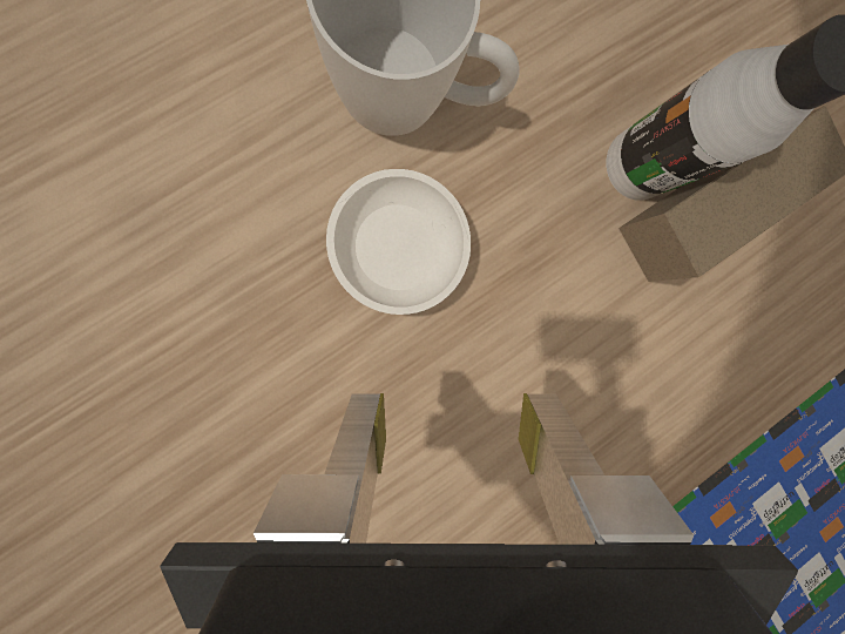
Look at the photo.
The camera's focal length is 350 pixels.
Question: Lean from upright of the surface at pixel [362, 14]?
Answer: 10 deg

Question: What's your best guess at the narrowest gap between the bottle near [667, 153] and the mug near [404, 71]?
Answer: 0.085 m

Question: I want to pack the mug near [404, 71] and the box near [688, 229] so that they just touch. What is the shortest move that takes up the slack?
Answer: 0.115 m

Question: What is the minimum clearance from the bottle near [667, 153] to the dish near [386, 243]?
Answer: 0.114 m

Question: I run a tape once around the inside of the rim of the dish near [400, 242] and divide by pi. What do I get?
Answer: 0.077 m

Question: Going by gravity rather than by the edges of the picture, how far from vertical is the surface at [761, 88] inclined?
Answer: 30 deg

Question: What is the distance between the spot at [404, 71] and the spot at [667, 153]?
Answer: 0.163 m

